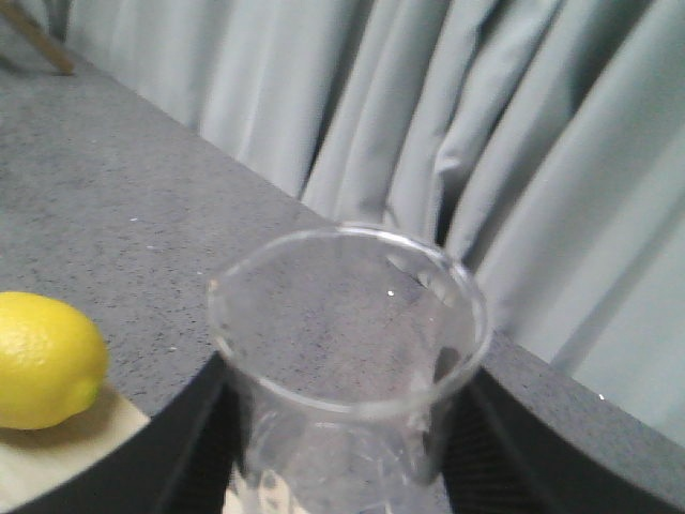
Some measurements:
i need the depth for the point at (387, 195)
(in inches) Around 23.0 in.
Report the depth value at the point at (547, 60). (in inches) The camera is 16.9 in from the point at (547, 60).
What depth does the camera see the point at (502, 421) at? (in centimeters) The point at (502, 421) sits about 8.4 cm away.
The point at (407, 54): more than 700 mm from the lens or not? no
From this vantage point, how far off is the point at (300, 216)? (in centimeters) Maybe 60.9 cm.
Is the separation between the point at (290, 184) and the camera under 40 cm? no
